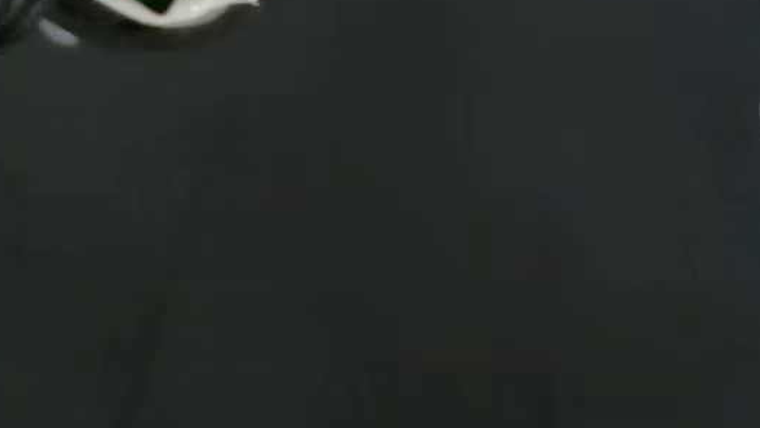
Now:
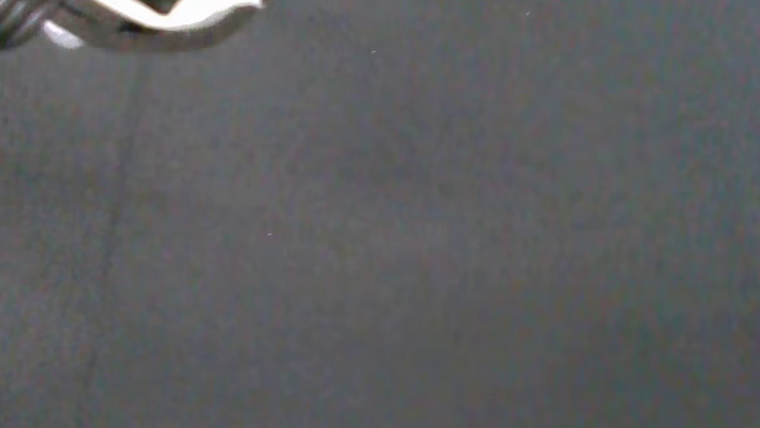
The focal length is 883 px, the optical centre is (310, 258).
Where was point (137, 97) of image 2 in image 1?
[178, 239]
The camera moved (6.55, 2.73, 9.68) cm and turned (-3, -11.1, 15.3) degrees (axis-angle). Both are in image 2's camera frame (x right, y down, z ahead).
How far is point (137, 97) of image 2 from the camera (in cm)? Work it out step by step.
Same point in image 1: (178, 239)
Lens distortion: small
Corrected for the turn = (178, 239) rotated by (3, 11.1, -15.3) degrees = (342, 206)
Parallax in x = 342 - 137 = 205 px
Pixels from centre = 342 - 310 = 32 px
Depth = (focal length * move right - pixels from centre * move ahead) / parallax = (883 * 6.55 - 32 * 9.68) / 205 = (5783.65 - 309.76) / 205 = 5473.89 / 205 = 26.7 cm
